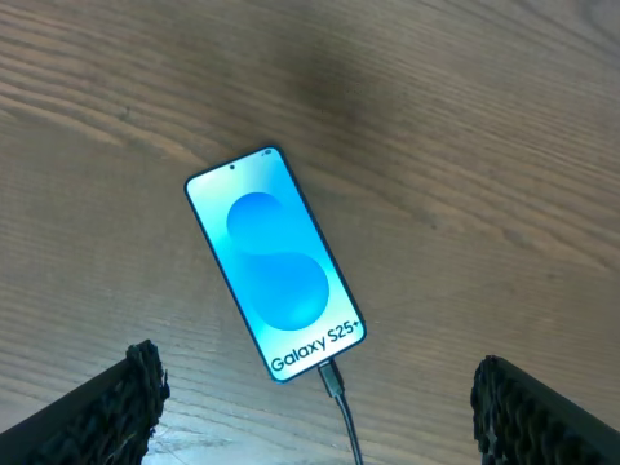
Depth-wise, of pixel column 253, row 404 and pixel column 479, row 102, the nearer is pixel column 253, row 404.
In this image, the depth of pixel column 311, row 122 is roughly 13.0 inches.
The estimated depth of pixel column 269, row 268 from the camera is 11.8 inches.
Of pixel column 100, row 122 and pixel column 594, row 49, nearest the camera position is pixel column 100, row 122.
Looking through the camera, pixel column 361, row 72 is about 13.6 inches away.
